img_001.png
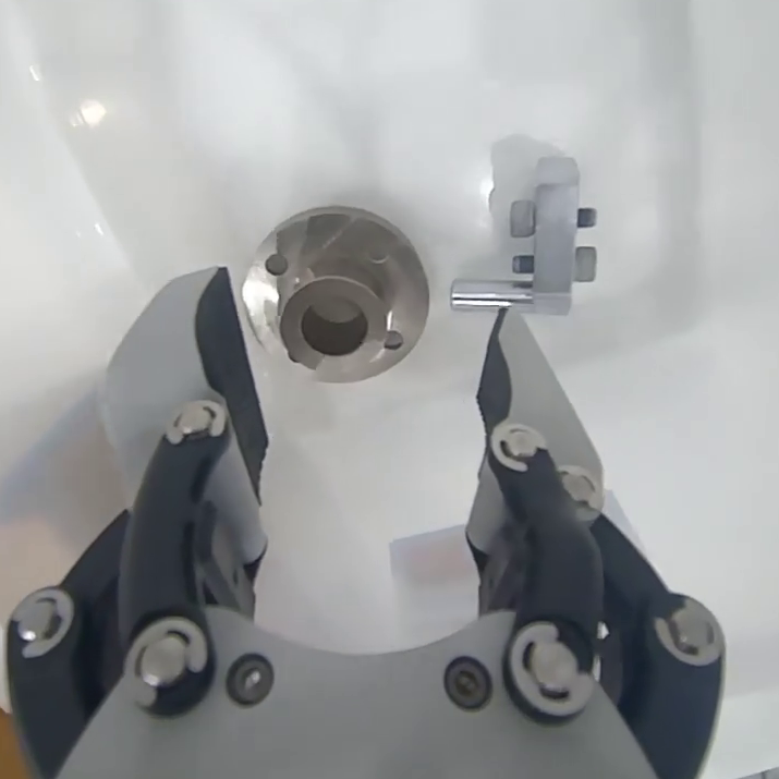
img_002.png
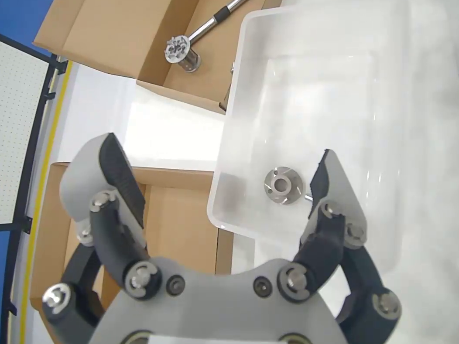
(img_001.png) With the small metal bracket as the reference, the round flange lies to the left in the picture.
